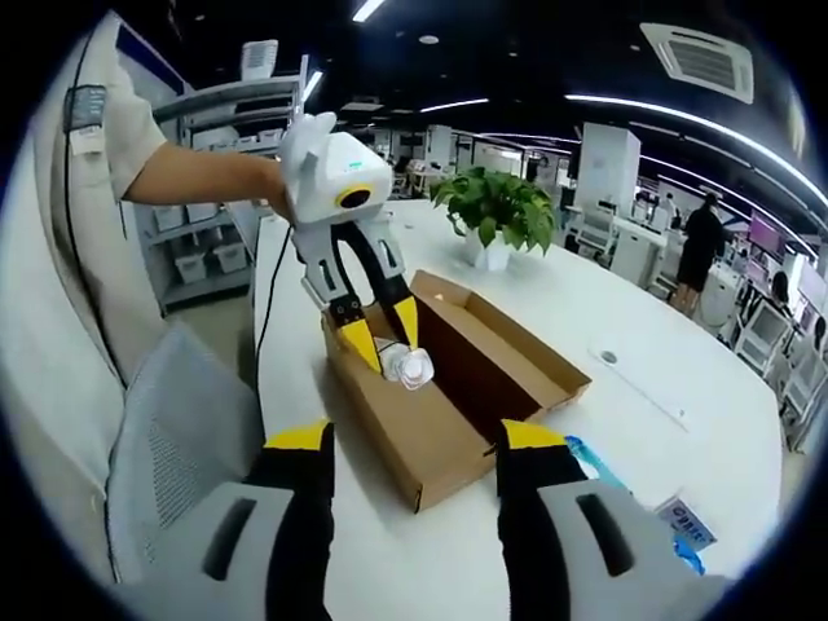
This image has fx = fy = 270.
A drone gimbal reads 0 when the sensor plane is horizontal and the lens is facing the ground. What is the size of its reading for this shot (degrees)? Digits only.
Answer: 58
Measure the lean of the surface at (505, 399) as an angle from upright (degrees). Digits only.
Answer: 10
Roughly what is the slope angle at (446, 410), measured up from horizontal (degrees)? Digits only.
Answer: 0
